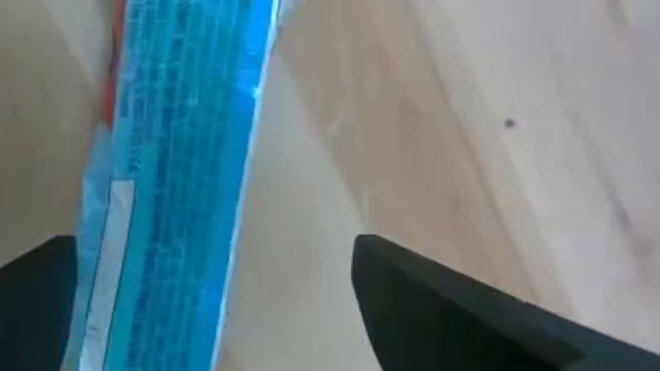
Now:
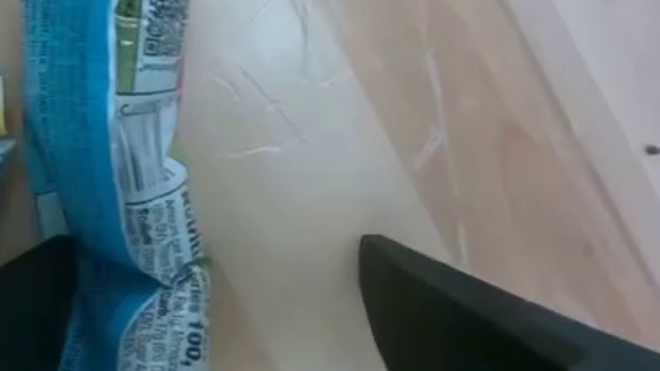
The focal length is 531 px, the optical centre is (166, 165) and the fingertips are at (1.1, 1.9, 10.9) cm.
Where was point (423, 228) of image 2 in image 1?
[334, 186]
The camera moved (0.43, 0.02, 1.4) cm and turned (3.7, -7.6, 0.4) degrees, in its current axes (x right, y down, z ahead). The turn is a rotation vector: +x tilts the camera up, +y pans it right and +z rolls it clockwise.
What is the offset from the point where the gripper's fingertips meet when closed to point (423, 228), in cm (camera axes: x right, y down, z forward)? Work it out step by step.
Same point in image 1: (334, 186)
Lens distortion: small
With the camera's turn undone = (334, 186) rotated by (-3.7, 7.6, -0.4) degrees = (417, 221)
Parallax in y = 221 - 228 = -7 px, too small to triangulate
Estimated depth ≈ 11.4 cm
Right of the camera = (x - centre x) · depth / focal length = (423 - 166) · 11.4 / 531 = 5.5 cm
Down from the camera = (y - centre y) · depth / focal length = (228 - 165) · 11.4 / 531 = 1.4 cm
From the fingertips = (right, down, depth) - fingertips = (5.5, 1.4, 11.4) - (1.1, 1.9, 10.9) = (4.4, -0.5, 0.5) cm
Between the fingers? maybe
